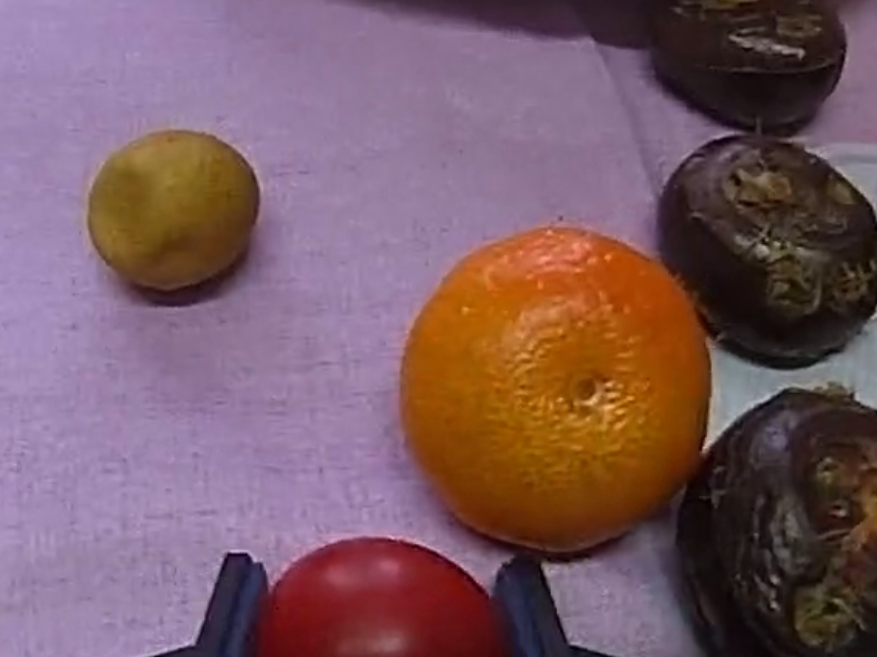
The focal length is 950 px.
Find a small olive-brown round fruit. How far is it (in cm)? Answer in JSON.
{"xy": [178, 195], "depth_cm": 14.7}
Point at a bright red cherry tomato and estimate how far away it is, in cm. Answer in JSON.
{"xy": [376, 648], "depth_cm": 10.1}
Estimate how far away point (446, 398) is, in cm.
11.9
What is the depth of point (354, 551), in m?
0.110
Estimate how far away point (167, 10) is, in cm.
20.5
